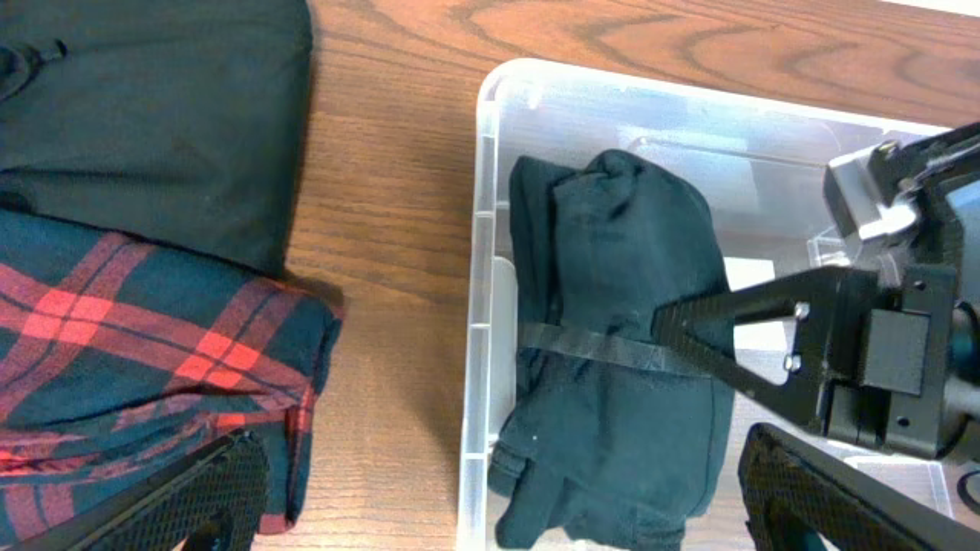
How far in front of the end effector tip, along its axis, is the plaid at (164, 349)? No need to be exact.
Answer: around 14 cm
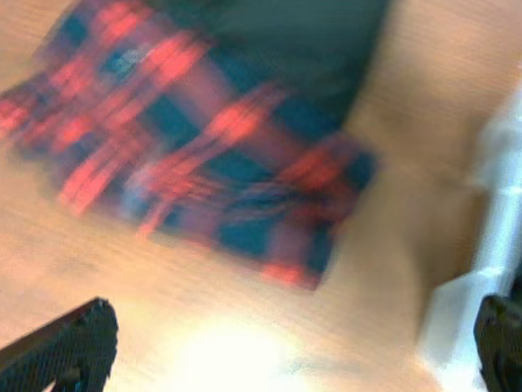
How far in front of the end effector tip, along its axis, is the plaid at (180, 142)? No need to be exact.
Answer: around 24 cm
